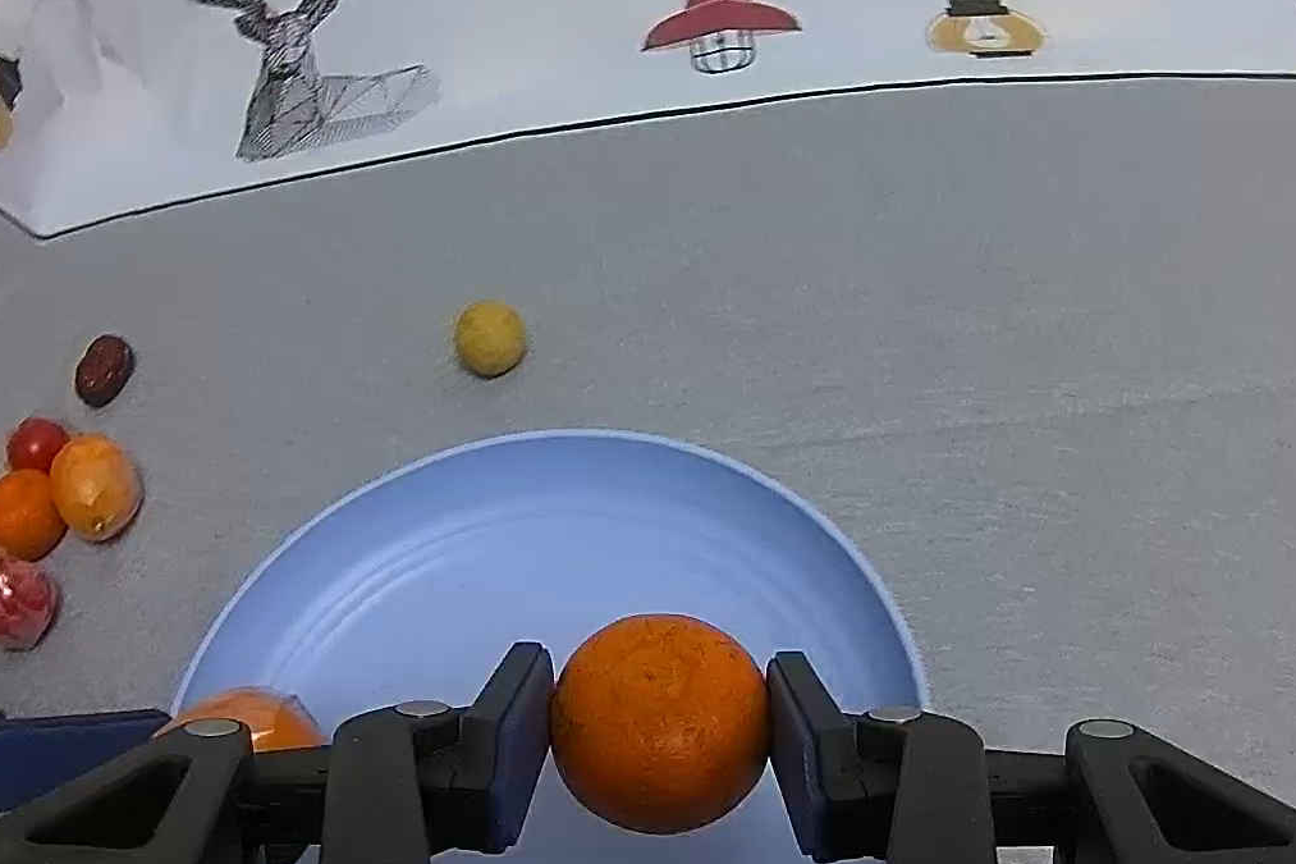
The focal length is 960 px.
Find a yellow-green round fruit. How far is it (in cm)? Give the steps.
Position in the image: (488, 330)
Edge pixels: (490, 300), (490, 378)
Size in pixels = 378 - 300 = 78 px
Physical size ≈ 2.9 cm
Distance = focal length · physical size / size in pixels = 960 · 2.9 / 78 = 35.7 cm
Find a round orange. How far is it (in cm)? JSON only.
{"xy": [96, 485], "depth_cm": 30.9}
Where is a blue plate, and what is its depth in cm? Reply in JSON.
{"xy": [402, 595], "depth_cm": 27.8}
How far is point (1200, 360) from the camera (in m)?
0.296
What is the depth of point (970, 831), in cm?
7.4
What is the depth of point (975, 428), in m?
0.295
